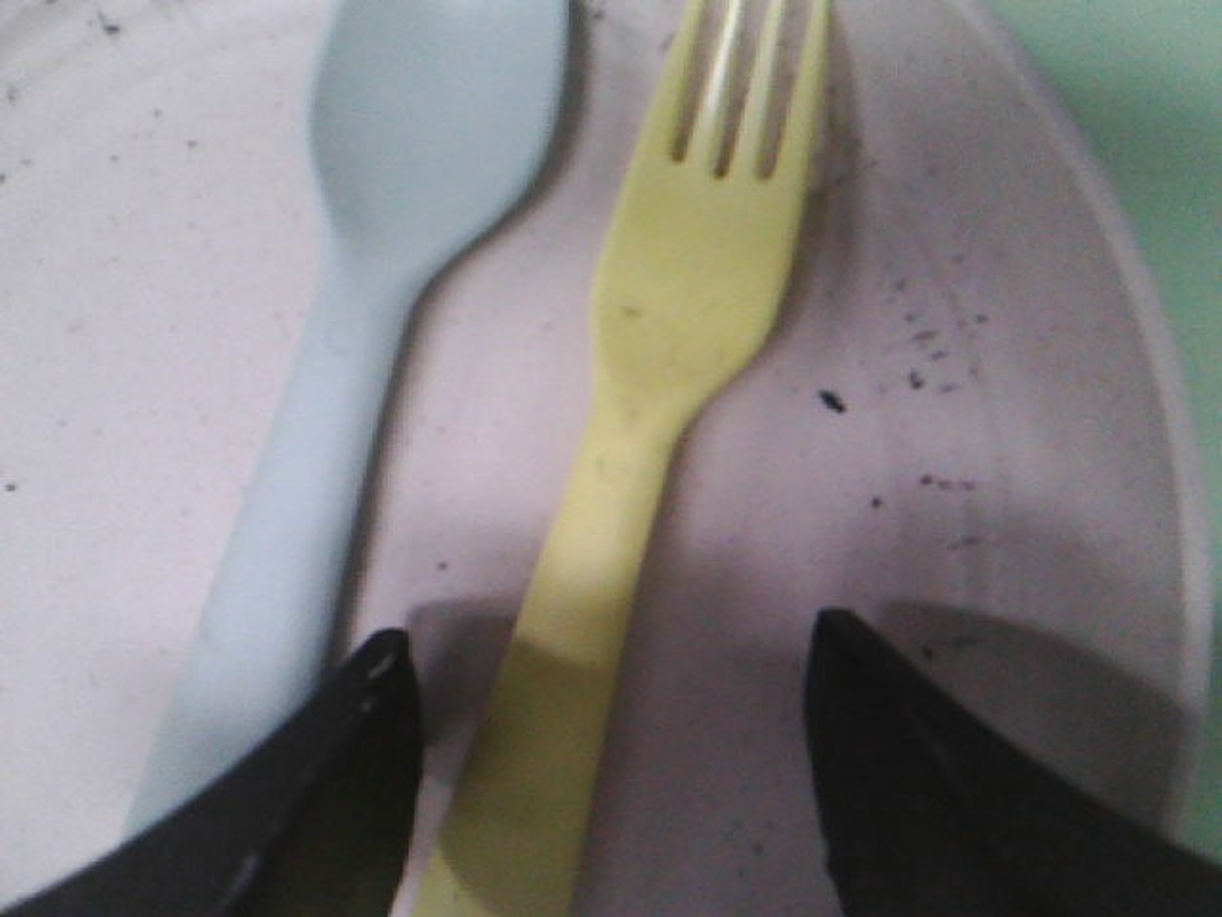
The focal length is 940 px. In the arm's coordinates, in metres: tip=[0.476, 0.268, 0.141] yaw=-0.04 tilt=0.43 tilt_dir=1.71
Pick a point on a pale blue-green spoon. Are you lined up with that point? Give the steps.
Pale blue-green spoon: at (440, 90)
Where the gripper would land: (629, 692)
Offset right in the picture ≈ -0.024 m
Offset up in the picture ≈ 0.078 m
Picture right, in the arm's axes = (cos(yaw), sin(yaw)) = (cos(-0.04), sin(-0.04)) = (0.999, -0.040)
Picture up, in the arm's axes = (-sin(yaw), cos(yaw)) = (0.040, 0.999)
Move = offset right × picture right + offset up × picture up = -0.024 × (0.999, -0.040) + 0.078 × (0.040, 0.999) = (-0.021, 0.079) m
New position = tip + move = (0.476, 0.268) + (-0.021, 0.079) = (0.455, 0.347) m
Length of the move = √((-0.021)² + 0.079²) = 0.082 m
Lined up (within 0.02 m)? 0.082 ≥ 0.02, so no
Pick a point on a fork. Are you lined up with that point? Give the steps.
Fork: at (697, 253)
Where the gripper would land: (629, 692)
Offset right in the picture ≈ 0.010 m
Offset up in the picture ≈ 0.054 m
Picture right, in the arm's axes = (cos(yaw), sin(yaw)) = (cos(-0.04), sin(-0.04)) = (0.999, -0.040)
Picture up, in the arm's axes = (-sin(yaw), cos(yaw)) = (0.040, 0.999)
Move = offset right × picture right + offset up × picture up = 0.010 × (0.999, -0.040) + 0.054 × (0.040, 0.999) = (0.012, 0.054) m
New position = tip + move = (0.476, 0.268) + (0.012, 0.054) = (0.488, 0.322) m
Length of the move = √(0.012² + 0.054²) = 0.055 m
Lined up (within 0.02 m)? 0.055 ≥ 0.02, so no
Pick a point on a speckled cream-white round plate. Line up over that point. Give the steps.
Speckled cream-white round plate: at (951, 457)
Where the gripper would land: (629, 692)
Offset right in the picture ≈ 0.042 m
Offset up in the picture ≈ 0.029 m
Picture right, in the arm's axes = (cos(yaw), sin(yaw)) = (cos(-0.04), sin(-0.04)) = (0.999, -0.040)
Picture up, in the arm's axes = (-sin(yaw), cos(yaw)) = (0.040, 0.999)
Move = offset right × picture right + offset up × picture up = 0.042 × (0.999, -0.040) + 0.029 × (0.040, 0.999) = (0.043, 0.027) m
New position = tip + move = (0.476, 0.268) + (0.043, 0.027) = (0.519, 0.295) m
Length of the move = √(0.043² + 0.027²) = 0.051 m
Lined up before the move (within 0.02 m)? 0.051 ≥ 0.02, so no
